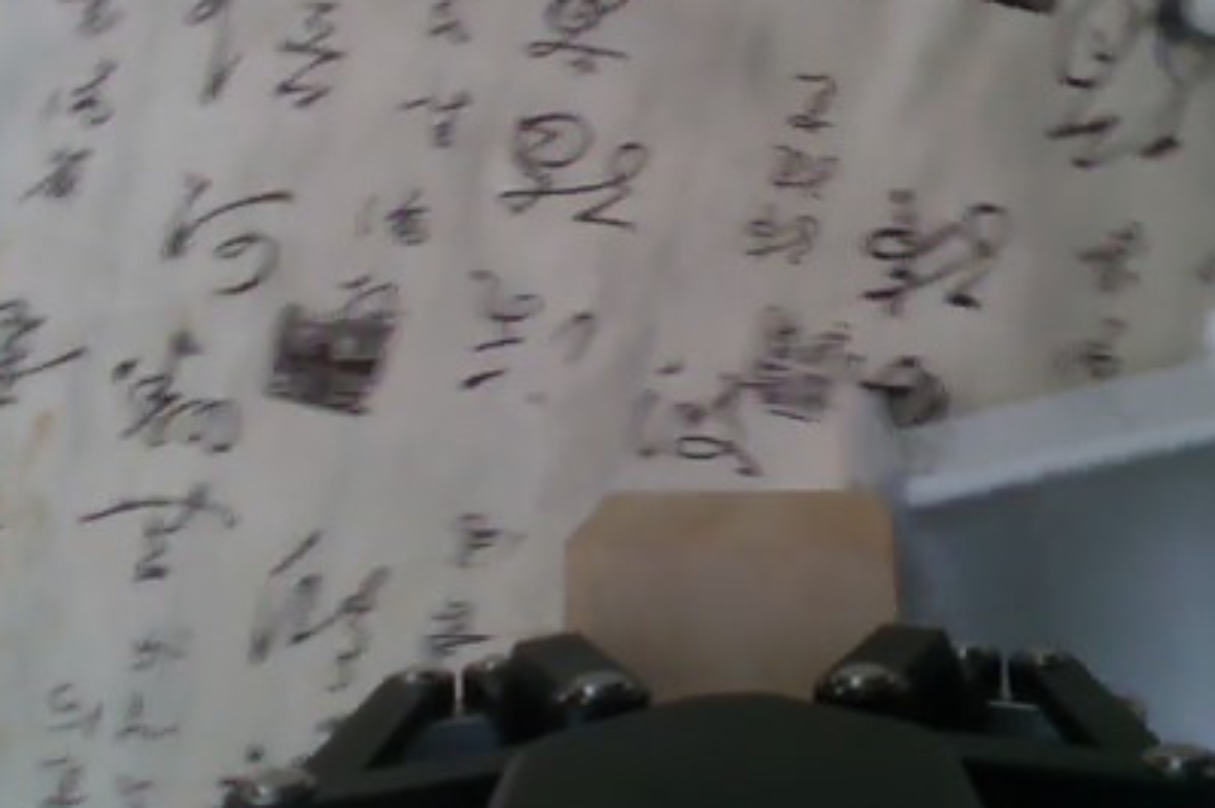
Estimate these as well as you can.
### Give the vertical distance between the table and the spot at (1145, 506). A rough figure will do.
2 cm

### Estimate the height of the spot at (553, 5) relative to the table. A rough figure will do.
0 cm

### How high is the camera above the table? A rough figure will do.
39 cm

